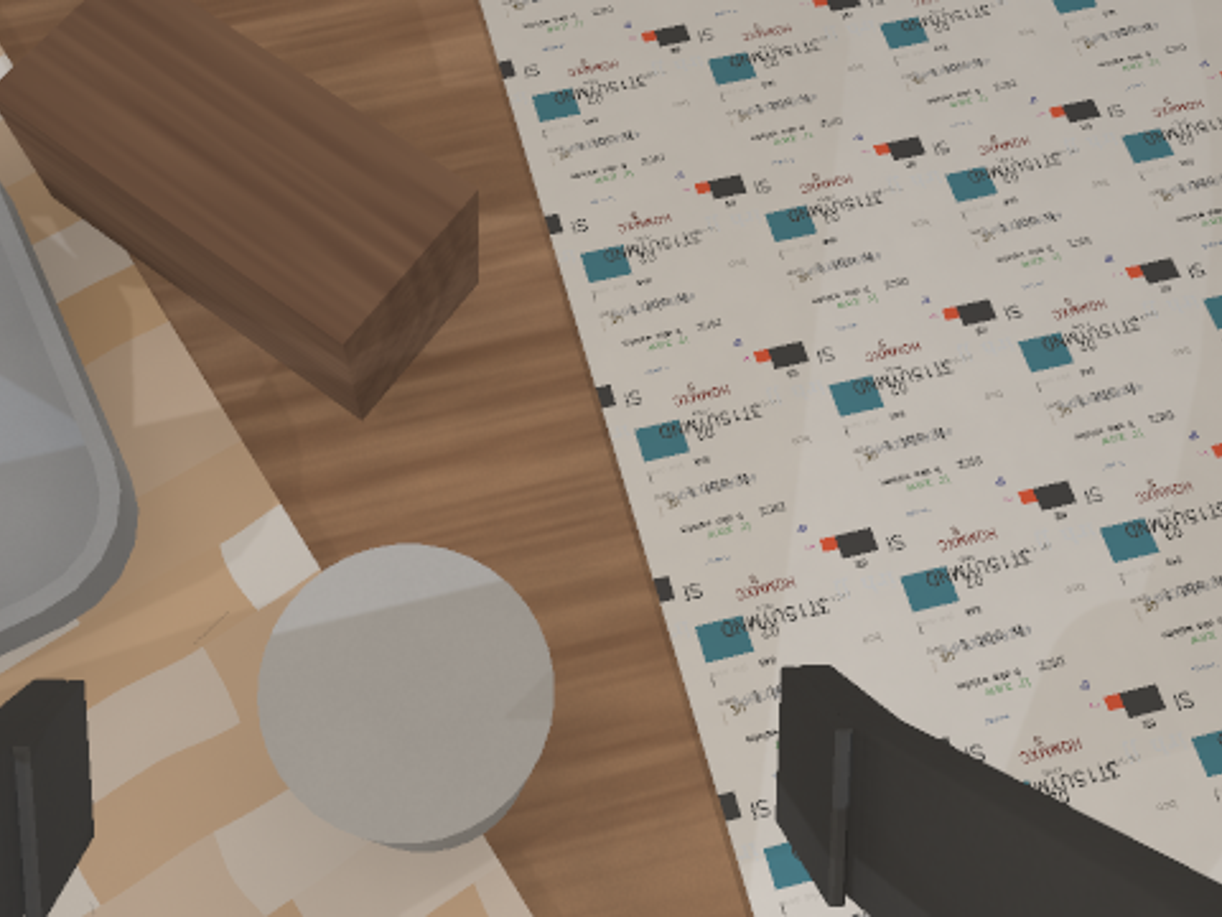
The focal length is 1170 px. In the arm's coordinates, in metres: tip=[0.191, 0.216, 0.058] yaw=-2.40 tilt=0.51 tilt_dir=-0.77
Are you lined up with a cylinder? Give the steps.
Cylinder: at (406, 696)
Going straight down, the gripper lands at: (442, 767)
Offset right in the image ≈ -0.005 m
Offset up in the image ≈ 0.012 m
Image right, in the arm's axes = (cos(yaw), sin(yaw)) = (cos(-2.40), sin(-2.40)) = (-0.737, -0.675)
Image up, in the arm's axes = (-sin(yaw), cos(yaw)) = (0.675, -0.737)
Move = offset right × image right + offset up × image up = -0.005 × (-0.737, -0.675) + 0.012 × (0.675, -0.737) = (0.012, -0.005) m
Target = tip + move = (0.191, 0.216) + (0.012, -0.005) = (0.203, 0.211) m
Distance to move = √(0.012² + (-0.005)²) = 0.013 m
Lined up (within 0.02 m)? 0.013 < 0.02, so yes
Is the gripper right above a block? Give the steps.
Block: at (248, 189)
Going straight down, the gripper lands at: (442, 767)
Offset right in the image ≈ -0.040 m
Offset up in the image ≈ 0.121 m
Image right, in the arm's axes = (cos(yaw), sin(yaw)) = (cos(-2.40), sin(-2.40)) = (-0.737, -0.675)
Image up, in the arm's axes = (-sin(yaw), cos(yaw)) = (0.675, -0.737)
Move = offset right × image right + offset up × image up = -0.040 × (-0.737, -0.675) + 0.121 × (0.675, -0.737) = (0.111, -0.062) m
Target = tip + move = (0.191, 0.216) + (0.111, -0.062) = (0.302, 0.154) m
Distance to move = √(0.111² + (-0.062)²) = 0.127 m
Lined up (within 0.02 m)? 0.127 ≥ 0.02, so no
